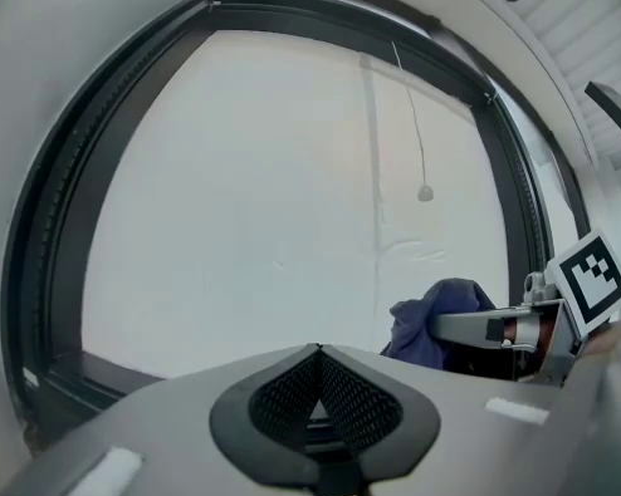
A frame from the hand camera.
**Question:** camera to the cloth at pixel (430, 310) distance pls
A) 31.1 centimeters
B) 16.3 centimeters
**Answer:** B)

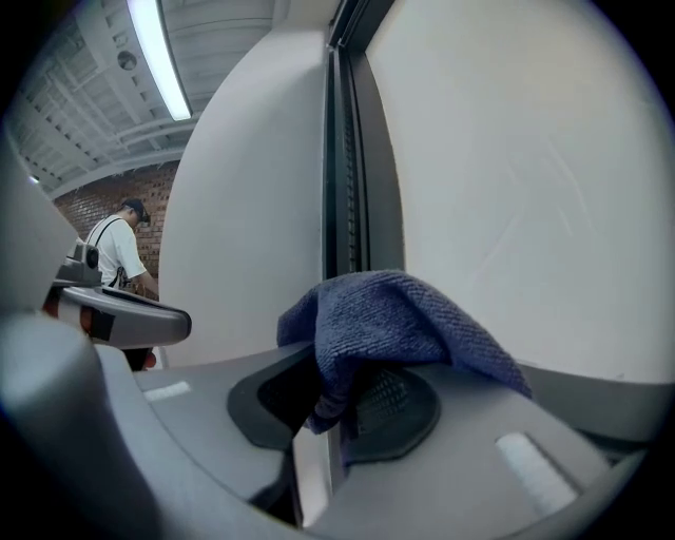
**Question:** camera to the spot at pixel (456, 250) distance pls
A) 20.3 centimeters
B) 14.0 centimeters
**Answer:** B)

